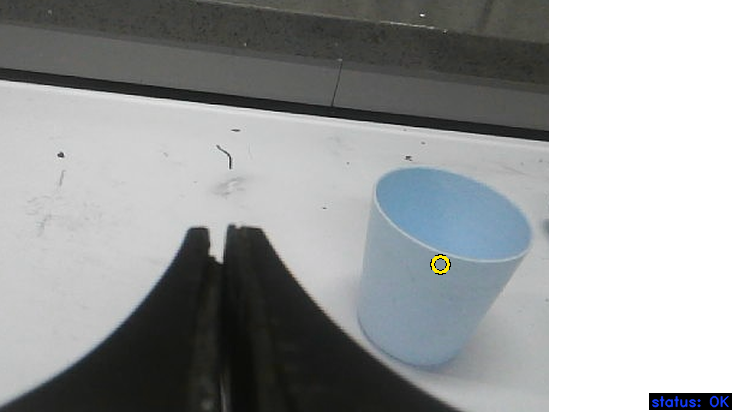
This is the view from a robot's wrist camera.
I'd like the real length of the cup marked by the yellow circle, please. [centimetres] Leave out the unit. 10.2
